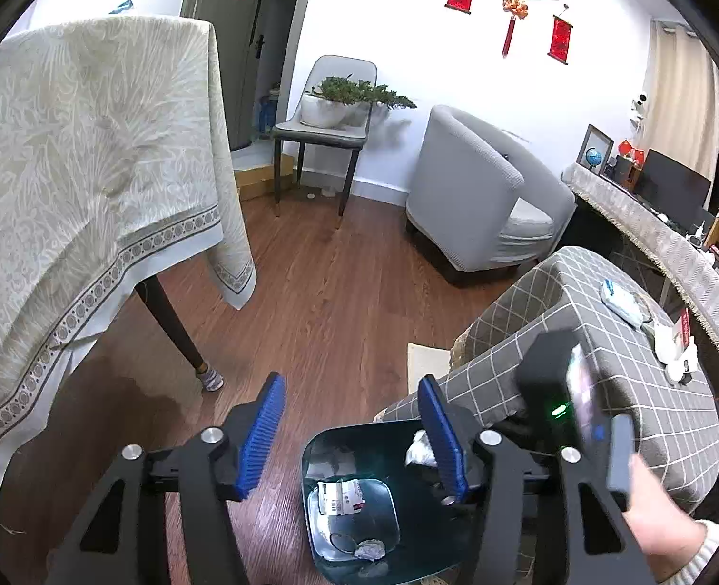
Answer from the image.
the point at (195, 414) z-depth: 56 cm
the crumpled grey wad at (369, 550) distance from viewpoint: 39 cm
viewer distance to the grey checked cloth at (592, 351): 21 cm
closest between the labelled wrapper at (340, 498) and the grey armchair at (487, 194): the labelled wrapper
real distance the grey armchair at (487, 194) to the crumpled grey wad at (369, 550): 105 cm
